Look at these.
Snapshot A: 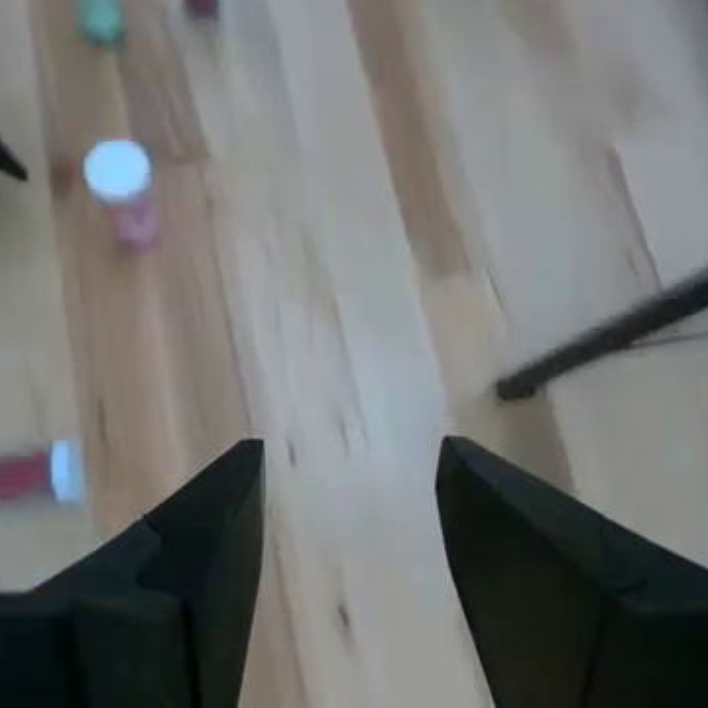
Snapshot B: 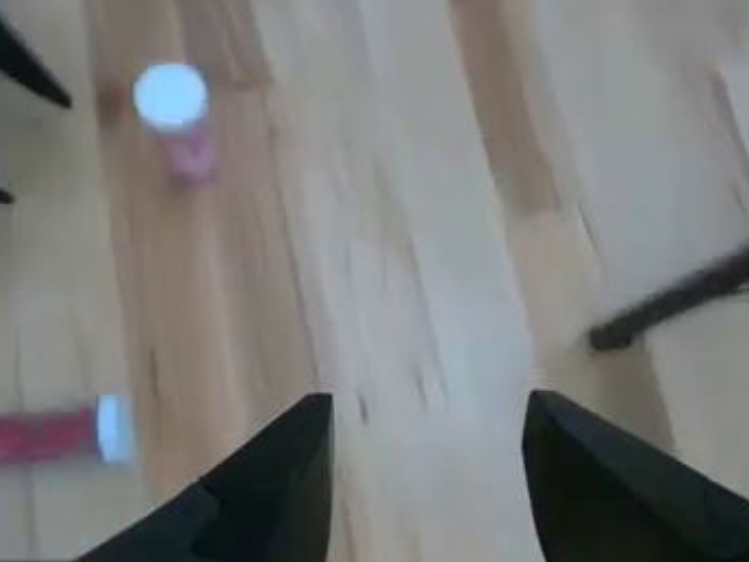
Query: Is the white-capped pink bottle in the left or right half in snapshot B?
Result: left
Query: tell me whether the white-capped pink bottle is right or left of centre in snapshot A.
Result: left
